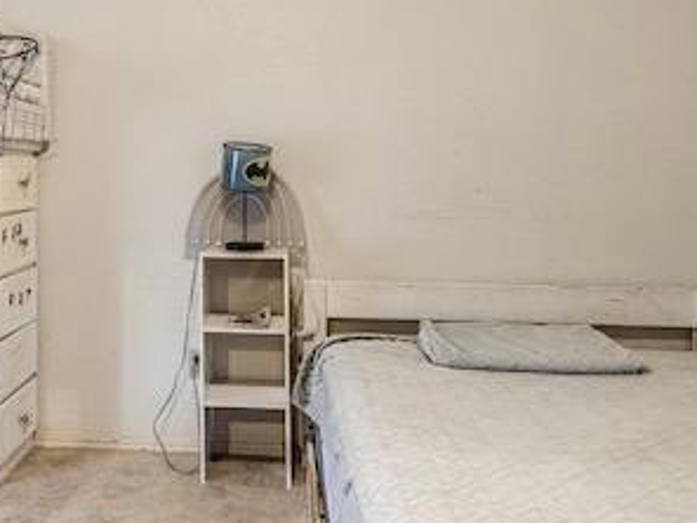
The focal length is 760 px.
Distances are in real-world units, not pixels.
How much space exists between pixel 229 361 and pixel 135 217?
0.68 meters

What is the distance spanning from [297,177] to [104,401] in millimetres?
1195

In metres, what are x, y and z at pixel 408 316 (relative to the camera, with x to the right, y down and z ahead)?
(0.20, 0.19, 3.01)

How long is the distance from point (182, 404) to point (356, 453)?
152cm

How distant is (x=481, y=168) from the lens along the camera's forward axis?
3.06 meters

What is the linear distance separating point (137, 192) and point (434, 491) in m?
1.89

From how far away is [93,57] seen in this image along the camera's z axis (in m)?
2.86

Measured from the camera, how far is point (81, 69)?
2863mm

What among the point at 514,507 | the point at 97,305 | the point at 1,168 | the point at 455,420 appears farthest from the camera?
the point at 97,305

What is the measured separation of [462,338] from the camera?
268 centimetres

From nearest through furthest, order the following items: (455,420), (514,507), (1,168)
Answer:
(514,507) < (455,420) < (1,168)

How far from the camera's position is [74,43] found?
284cm

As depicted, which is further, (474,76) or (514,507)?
(474,76)

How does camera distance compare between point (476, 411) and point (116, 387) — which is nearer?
point (476, 411)

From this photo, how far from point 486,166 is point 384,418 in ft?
4.63

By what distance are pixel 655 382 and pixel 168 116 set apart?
186 cm

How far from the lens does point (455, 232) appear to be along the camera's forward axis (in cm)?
308

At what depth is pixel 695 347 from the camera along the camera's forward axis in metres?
3.14

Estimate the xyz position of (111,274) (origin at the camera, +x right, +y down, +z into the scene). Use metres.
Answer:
(-0.95, 0.06, 2.99)

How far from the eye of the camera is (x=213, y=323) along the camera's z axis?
278 centimetres

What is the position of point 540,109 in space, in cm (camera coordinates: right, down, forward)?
(70, -59, 305)

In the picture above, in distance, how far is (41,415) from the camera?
120 inches

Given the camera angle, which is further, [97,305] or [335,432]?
[97,305]
